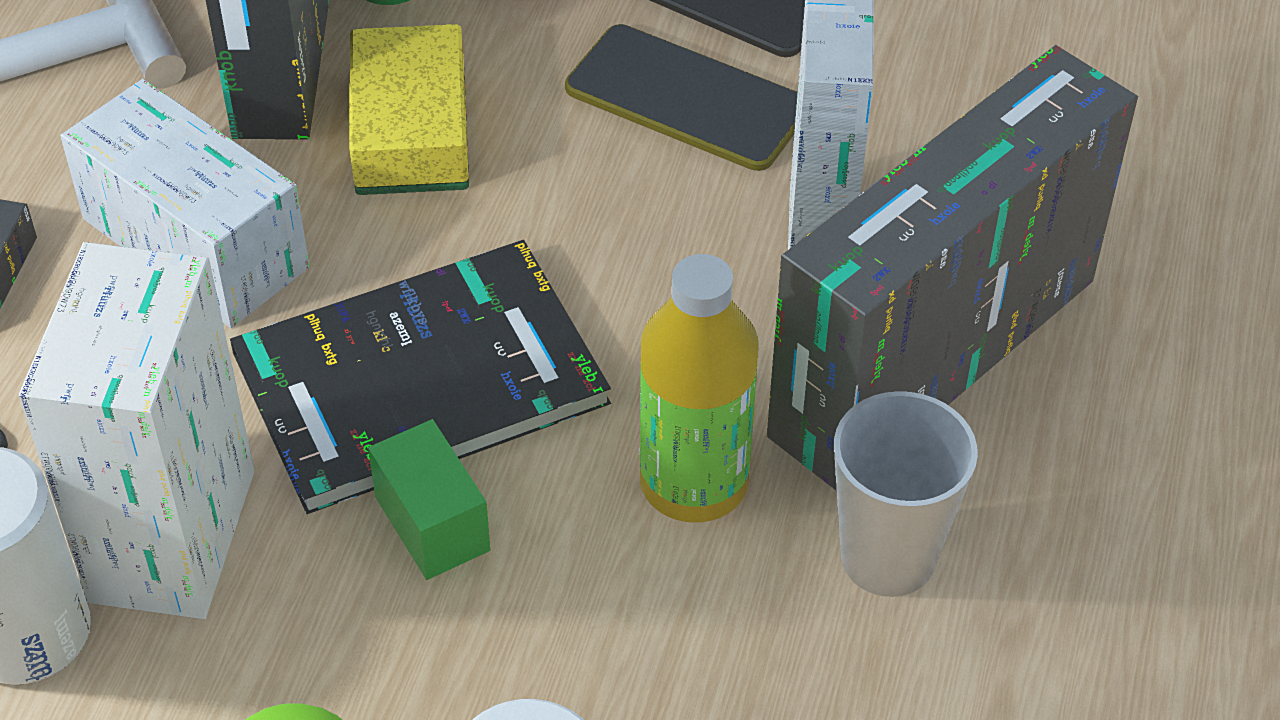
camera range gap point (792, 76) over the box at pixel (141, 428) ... 0.4 m.
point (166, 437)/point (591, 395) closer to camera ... Point (166, 437).
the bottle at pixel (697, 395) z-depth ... 1.1 m.
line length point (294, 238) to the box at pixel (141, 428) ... 0.3 m.
